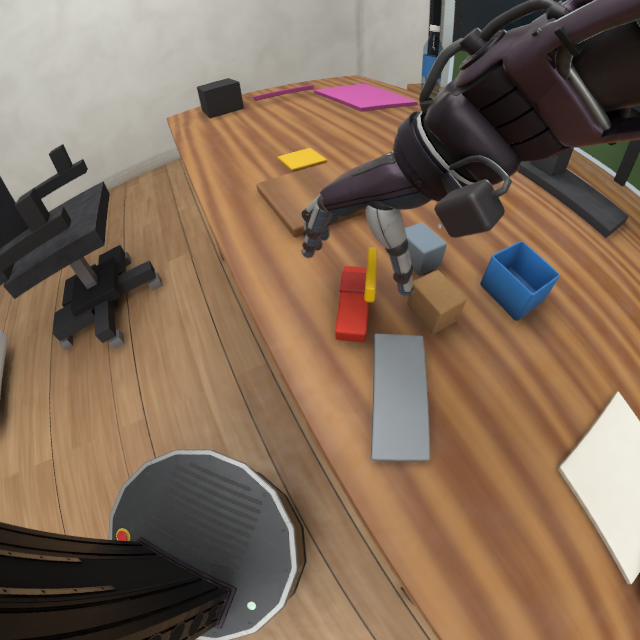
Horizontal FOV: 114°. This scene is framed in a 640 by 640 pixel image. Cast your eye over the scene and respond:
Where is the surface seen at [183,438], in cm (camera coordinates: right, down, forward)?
(-47.7, 41.4, 100.1)

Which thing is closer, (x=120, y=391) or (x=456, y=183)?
(x=456, y=183)

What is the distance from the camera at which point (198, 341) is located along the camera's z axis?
4.074 ft

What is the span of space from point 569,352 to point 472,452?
186 millimetres

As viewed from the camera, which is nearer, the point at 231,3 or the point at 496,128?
the point at 496,128

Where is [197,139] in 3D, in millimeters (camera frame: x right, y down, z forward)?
(-334, -493, 738)

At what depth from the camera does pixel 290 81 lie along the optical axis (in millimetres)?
2351

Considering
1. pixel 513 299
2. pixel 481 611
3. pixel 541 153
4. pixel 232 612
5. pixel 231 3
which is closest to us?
pixel 541 153

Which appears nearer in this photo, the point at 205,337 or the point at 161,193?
the point at 205,337

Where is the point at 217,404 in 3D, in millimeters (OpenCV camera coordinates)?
(-364, 300, 1076)

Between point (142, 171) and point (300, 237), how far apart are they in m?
2.679

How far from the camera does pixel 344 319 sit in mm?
328

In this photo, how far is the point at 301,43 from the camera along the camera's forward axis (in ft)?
6.862

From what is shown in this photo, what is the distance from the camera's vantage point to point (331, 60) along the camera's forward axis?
2326 mm

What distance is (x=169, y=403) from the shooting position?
108.2cm

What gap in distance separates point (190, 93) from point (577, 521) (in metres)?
3.070

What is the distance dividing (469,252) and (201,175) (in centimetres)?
53.1

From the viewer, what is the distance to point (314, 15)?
1908 mm

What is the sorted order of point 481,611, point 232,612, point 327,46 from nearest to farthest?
1. point 481,611
2. point 232,612
3. point 327,46

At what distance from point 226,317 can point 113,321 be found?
541 millimetres

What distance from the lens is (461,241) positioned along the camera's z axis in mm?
421

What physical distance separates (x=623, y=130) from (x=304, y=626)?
44.12 inches

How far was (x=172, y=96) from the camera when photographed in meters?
1.987
